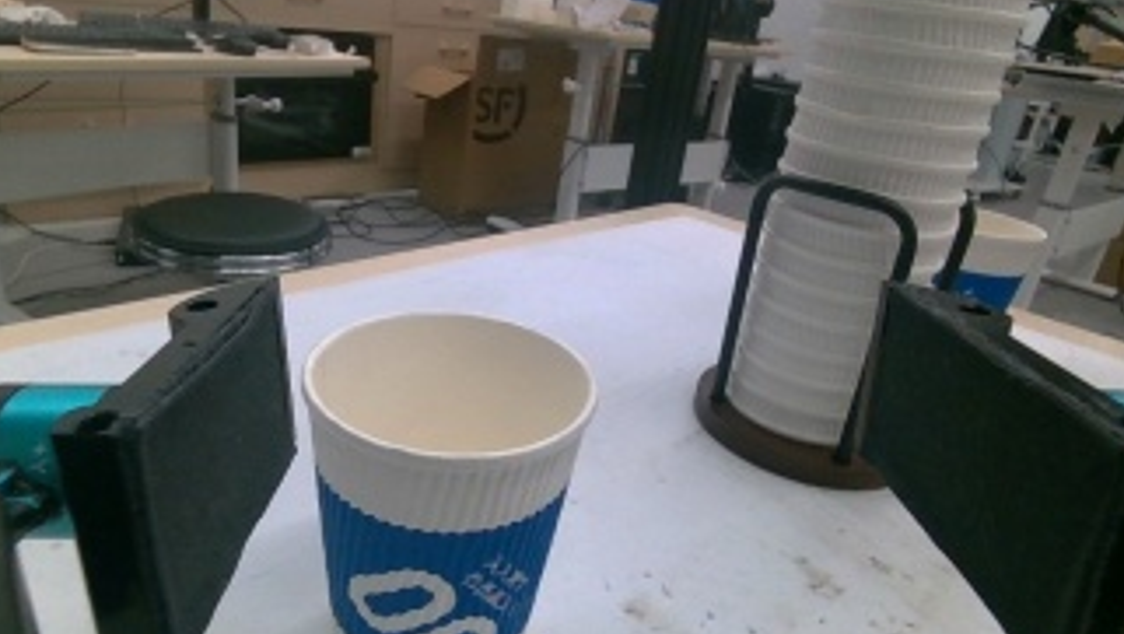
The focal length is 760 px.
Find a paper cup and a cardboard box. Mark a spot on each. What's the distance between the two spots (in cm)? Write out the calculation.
Paper cup: at (1010, 239), depth ~ 42.6 cm
Cardboard box: at (498, 106), depth ~ 269.2 cm
Difference across the image ~ 76.2 cm
Depth difference = 269.2 - 42.6 = 226.6 cm
Total distance = sqrt(difference across the image**2 + depth difference**2) = sqrt(76.2**2 + 226.6**2) = 239.1 cm
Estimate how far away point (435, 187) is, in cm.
288.4
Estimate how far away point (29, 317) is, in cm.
172.2
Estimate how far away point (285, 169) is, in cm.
275.4
